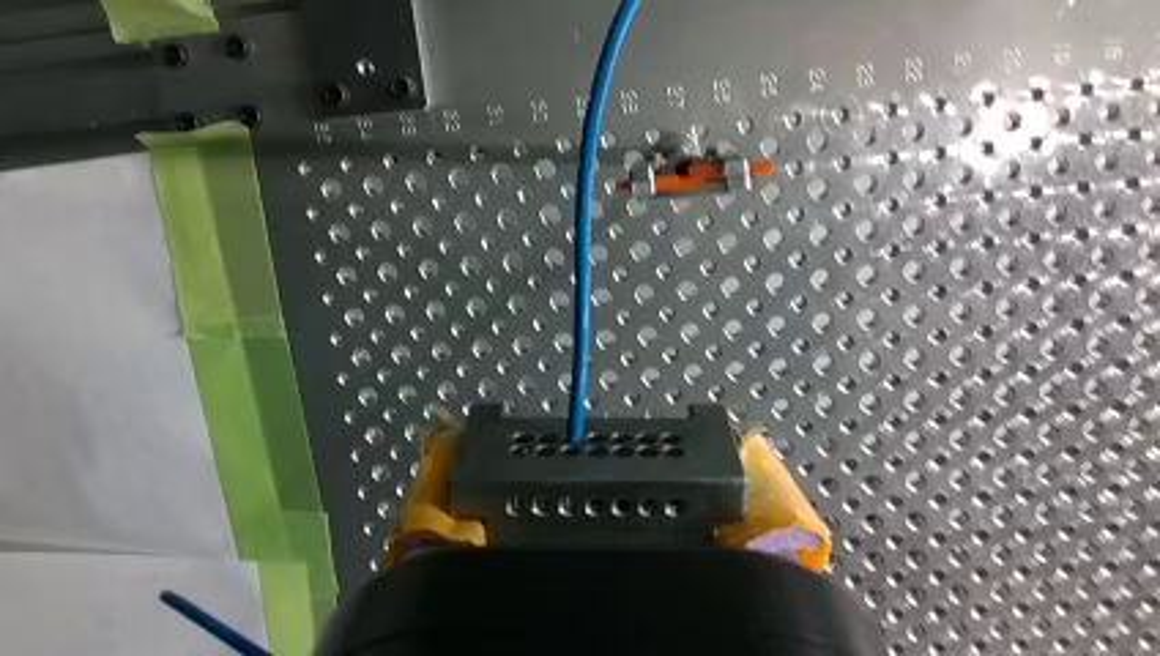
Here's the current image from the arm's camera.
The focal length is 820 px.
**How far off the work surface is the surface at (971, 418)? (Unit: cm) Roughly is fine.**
0

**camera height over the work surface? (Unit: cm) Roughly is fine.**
38

